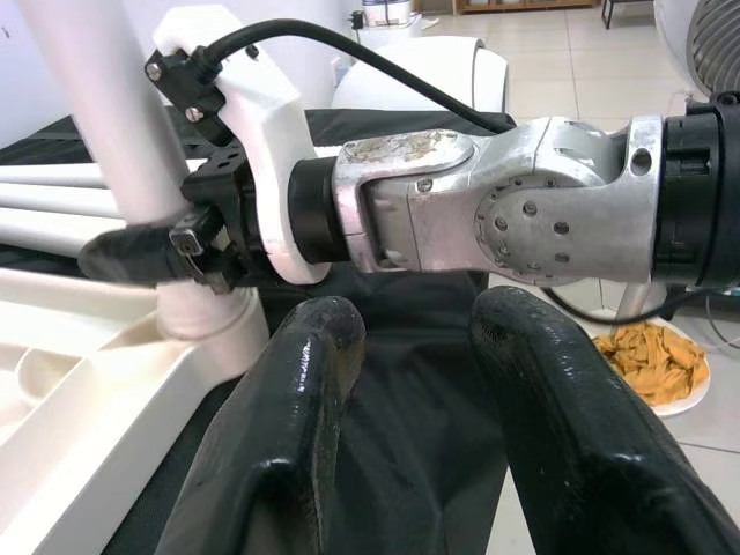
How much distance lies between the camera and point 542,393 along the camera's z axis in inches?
2.56

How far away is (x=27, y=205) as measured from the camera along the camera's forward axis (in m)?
0.347

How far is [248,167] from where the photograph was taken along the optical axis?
190mm

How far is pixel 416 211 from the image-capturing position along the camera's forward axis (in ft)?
0.566

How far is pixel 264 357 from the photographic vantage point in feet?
0.241

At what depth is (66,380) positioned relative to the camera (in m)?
0.222

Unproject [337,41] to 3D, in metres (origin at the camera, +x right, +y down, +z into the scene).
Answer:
(-0.015, -0.094, 0.186)

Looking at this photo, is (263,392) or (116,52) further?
(116,52)

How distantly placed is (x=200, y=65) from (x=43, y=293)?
221mm

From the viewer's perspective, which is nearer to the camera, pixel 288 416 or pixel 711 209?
pixel 288 416

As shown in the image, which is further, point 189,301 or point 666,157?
point 189,301

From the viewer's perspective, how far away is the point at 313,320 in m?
0.085

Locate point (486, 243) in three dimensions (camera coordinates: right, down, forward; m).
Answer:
(0.041, -0.012, 0.170)

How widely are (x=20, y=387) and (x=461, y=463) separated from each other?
0.743 feet

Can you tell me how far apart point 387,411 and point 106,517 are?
131mm

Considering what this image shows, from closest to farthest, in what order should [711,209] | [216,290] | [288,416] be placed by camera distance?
[288,416], [711,209], [216,290]

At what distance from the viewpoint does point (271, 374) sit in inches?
2.67

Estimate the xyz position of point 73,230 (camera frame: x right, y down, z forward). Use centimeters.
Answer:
(-19.4, -2.9, 30.1)

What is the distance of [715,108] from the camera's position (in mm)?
146

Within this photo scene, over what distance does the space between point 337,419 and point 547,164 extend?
0.108m

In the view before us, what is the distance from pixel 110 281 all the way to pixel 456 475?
0.620ft

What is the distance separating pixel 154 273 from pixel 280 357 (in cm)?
15.6

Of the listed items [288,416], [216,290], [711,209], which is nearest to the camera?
[288,416]
